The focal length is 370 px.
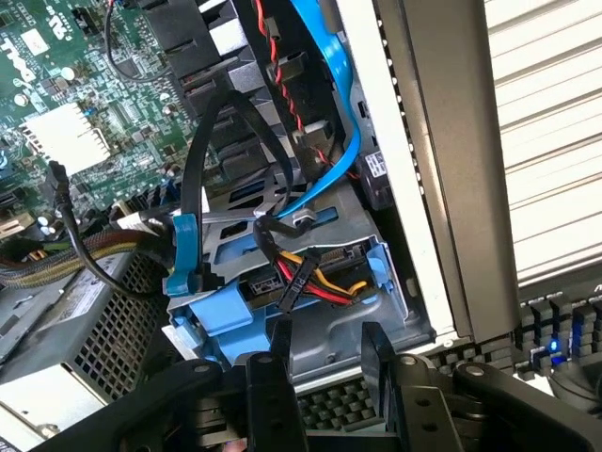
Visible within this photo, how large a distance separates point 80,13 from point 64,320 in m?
0.189

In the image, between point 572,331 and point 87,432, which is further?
point 572,331

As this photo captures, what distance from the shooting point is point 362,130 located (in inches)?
6.85

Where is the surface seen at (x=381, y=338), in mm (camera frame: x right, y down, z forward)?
(29, 39, 134)

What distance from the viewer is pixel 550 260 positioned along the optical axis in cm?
37.9

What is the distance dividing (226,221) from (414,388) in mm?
172

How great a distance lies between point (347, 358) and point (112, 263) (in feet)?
0.602

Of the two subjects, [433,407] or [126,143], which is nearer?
[433,407]

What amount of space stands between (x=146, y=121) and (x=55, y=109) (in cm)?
5.8

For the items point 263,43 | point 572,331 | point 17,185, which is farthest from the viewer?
point 572,331

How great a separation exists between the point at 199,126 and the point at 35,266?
0.175 meters

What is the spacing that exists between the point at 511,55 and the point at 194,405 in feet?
1.064

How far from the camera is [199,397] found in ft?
0.310

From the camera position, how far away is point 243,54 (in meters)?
0.181

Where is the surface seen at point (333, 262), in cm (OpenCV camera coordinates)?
(1.6, 1.6, 18.0)

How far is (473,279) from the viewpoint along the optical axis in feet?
0.551

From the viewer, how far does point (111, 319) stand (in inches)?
9.22

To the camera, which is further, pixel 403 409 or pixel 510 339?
pixel 510 339

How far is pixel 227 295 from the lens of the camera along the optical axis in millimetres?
181

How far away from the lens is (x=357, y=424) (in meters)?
0.446

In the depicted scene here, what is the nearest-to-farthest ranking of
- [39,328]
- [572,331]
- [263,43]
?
[263,43] < [39,328] < [572,331]

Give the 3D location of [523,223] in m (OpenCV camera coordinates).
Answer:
(0.218, -0.006, 0.359)

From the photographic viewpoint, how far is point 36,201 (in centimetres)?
29.3
